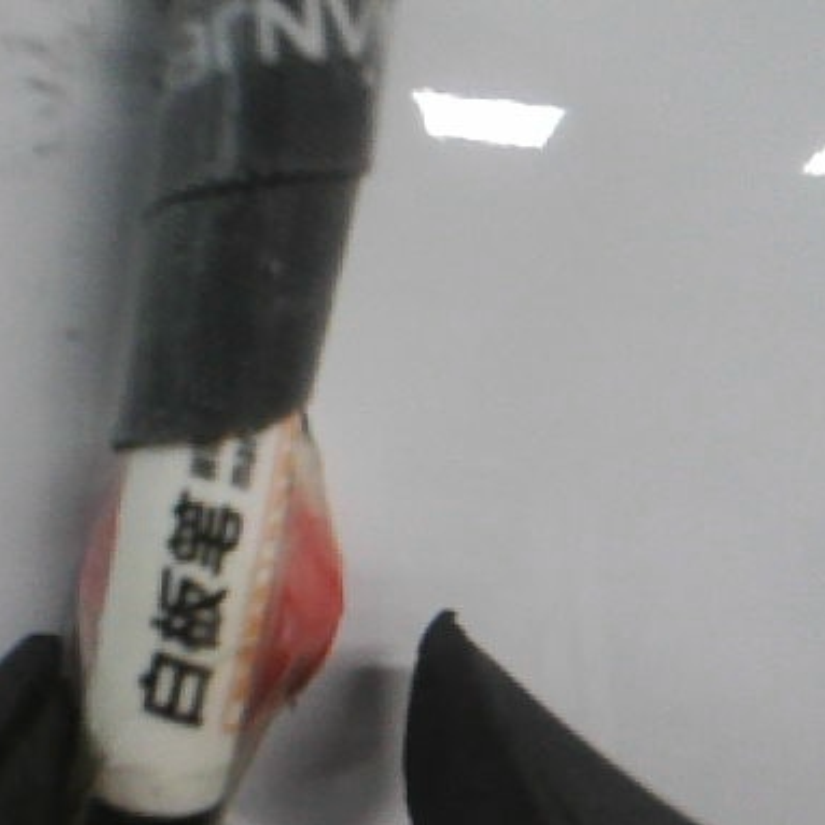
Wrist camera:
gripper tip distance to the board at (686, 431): 6.4 cm
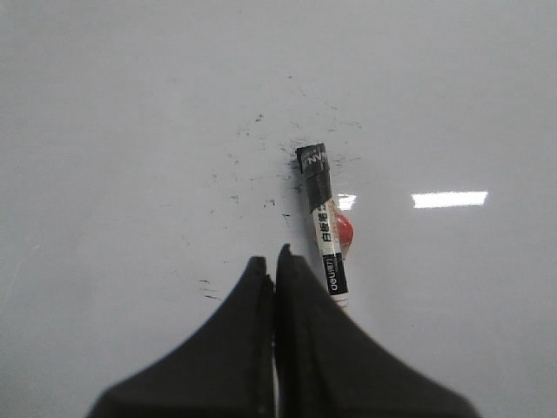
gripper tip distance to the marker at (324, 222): 18.9 cm
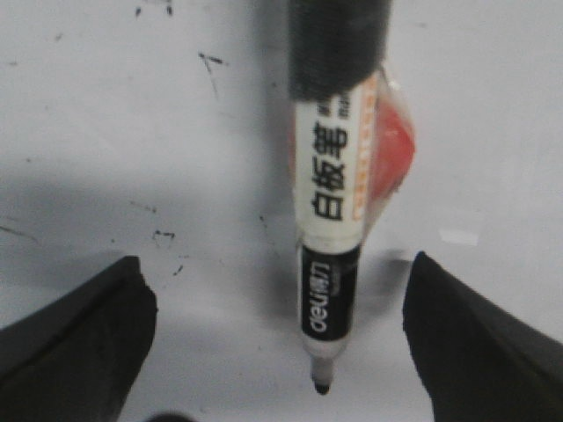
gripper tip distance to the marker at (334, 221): 4.1 cm
